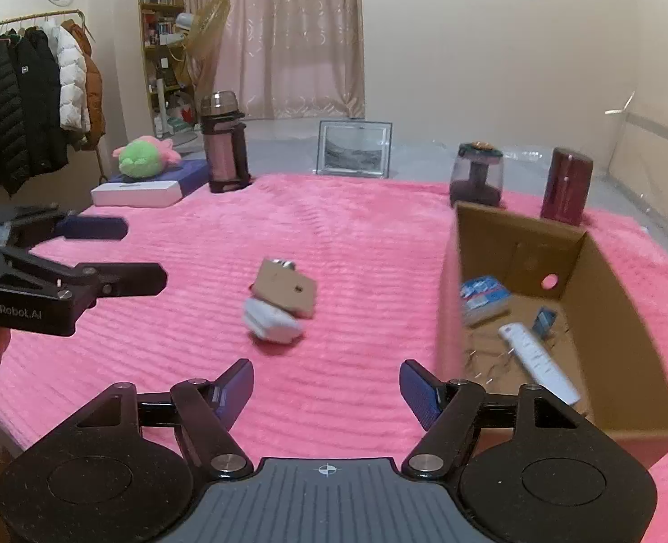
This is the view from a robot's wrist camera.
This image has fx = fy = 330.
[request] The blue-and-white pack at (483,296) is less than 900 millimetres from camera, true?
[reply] yep
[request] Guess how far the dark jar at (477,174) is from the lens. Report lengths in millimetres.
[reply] approximately 671 millimetres
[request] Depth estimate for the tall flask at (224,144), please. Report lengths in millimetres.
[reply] approximately 831 millimetres
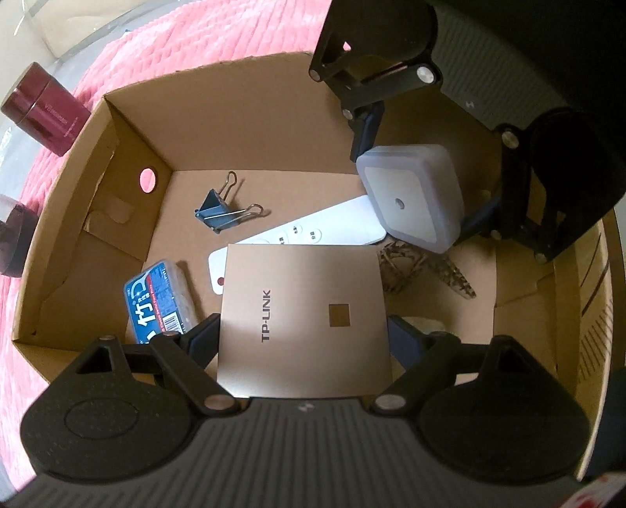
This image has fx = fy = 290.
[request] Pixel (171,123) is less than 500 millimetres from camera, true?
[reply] yep
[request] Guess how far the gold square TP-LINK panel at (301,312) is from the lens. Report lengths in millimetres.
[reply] approximately 143 millimetres
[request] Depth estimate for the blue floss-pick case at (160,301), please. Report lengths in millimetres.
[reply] approximately 207 millimetres
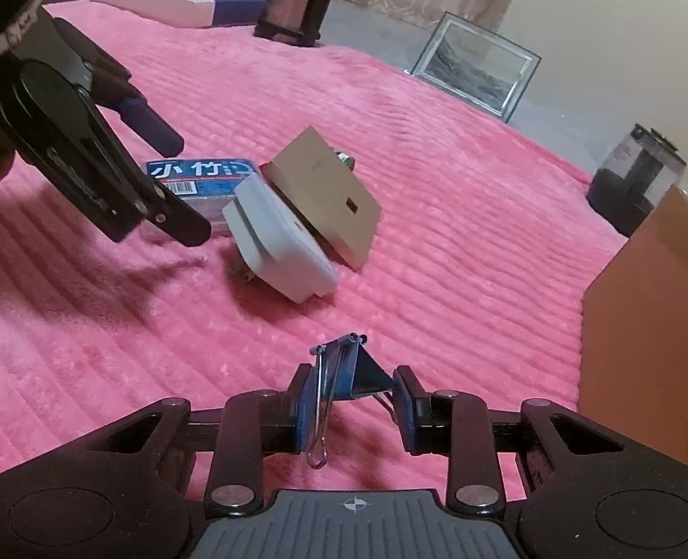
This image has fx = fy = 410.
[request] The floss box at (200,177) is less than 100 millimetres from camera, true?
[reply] nope
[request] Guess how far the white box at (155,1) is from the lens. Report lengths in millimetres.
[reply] approximately 589 millimetres
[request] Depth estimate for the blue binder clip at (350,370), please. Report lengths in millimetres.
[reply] approximately 134 millimetres
